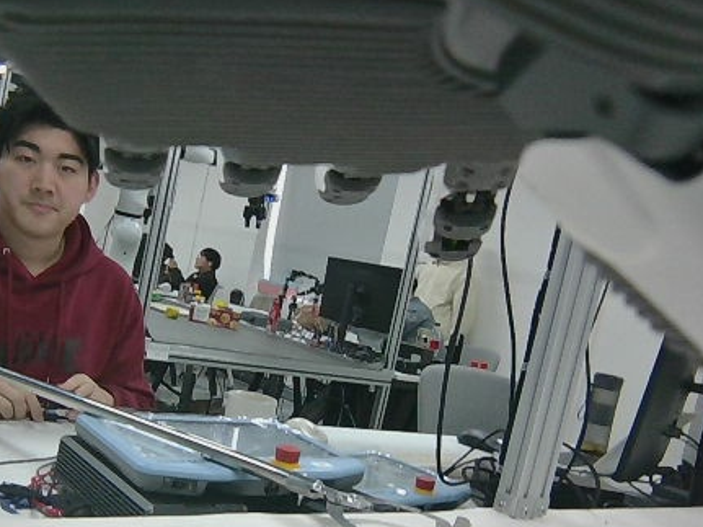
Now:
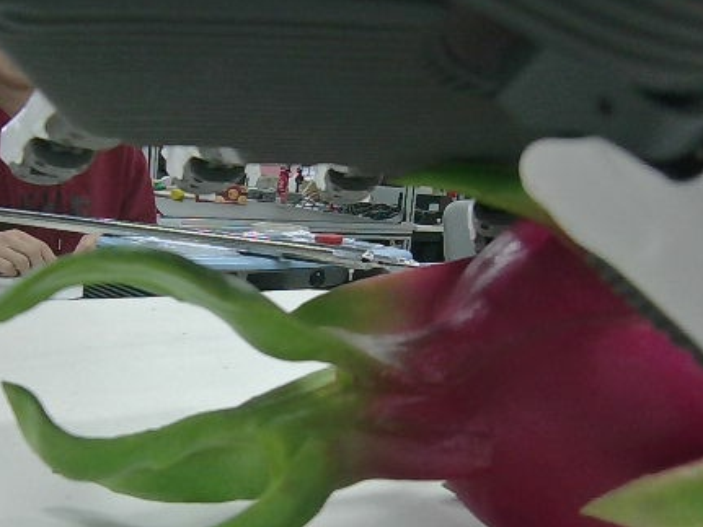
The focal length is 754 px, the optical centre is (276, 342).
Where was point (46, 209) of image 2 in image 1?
[39, 356]
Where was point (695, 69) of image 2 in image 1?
on the gripper
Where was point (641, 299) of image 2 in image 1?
on the gripper
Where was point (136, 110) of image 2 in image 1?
on the gripper
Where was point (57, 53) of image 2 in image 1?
on the gripper
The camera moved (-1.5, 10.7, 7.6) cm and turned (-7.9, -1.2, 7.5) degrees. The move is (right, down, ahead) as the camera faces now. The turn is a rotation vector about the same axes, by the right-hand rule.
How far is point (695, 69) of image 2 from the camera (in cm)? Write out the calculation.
Match in image 1: it moves with the camera, so can't triangulate
Depth by eye ≈ 7.0 cm
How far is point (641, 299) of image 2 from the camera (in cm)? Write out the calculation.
Match in image 1: it moves with the camera, so can't triangulate
Depth by eye ≈ 9.2 cm
